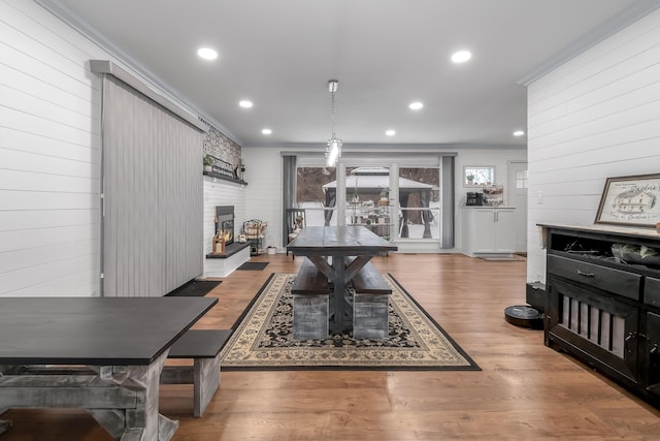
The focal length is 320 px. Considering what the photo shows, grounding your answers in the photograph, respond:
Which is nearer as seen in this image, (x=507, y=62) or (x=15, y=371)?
(x=15, y=371)

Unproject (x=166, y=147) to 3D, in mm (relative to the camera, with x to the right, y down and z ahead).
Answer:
(-1846, -827, 3625)

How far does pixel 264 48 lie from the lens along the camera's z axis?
2.88 meters

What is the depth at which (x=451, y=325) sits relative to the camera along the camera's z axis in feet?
9.42

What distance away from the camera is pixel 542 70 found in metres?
3.20

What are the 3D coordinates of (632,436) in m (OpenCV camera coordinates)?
(1.41, 1.00, 1.49)

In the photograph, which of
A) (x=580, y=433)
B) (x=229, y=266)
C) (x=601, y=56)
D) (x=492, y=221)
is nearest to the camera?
(x=580, y=433)

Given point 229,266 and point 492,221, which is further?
point 492,221

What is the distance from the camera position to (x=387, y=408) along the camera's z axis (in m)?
1.68

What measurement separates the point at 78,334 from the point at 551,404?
2279mm

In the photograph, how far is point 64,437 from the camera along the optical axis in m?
1.46

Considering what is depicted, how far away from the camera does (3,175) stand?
1893mm

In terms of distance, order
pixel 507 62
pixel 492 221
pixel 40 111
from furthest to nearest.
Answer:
pixel 492 221 → pixel 507 62 → pixel 40 111

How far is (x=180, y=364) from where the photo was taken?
2197mm

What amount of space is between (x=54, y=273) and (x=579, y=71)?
14.6ft

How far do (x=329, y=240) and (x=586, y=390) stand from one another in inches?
76.9

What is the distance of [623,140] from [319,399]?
281 cm

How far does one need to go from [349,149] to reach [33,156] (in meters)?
5.71

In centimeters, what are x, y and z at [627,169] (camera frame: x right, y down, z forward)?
(218, -37, 236)

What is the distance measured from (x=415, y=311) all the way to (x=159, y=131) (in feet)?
10.8

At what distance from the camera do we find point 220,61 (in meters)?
3.15

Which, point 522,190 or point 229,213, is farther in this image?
point 522,190

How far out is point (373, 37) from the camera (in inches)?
105
